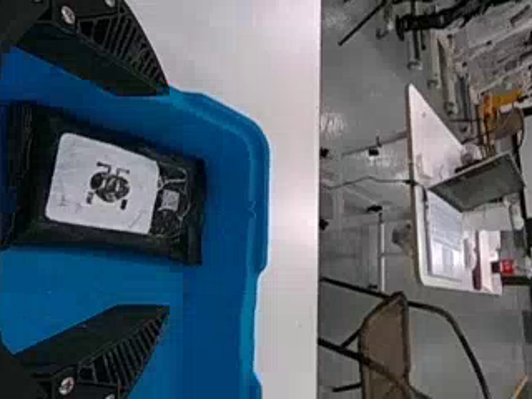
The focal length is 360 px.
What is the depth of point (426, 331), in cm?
303.5
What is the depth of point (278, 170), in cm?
43.2
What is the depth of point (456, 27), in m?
3.515
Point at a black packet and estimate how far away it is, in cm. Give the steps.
Location: (108, 195)
Edge pixels: (8, 173), (204, 193)
Apparent span = √((204 − 8)² + (193 − 173)²) = 197 px
Real span ≈ 13.1 cm
Depth = focal length × real span / apparent span = 360 × 13.1 / 197 = 23.9 cm
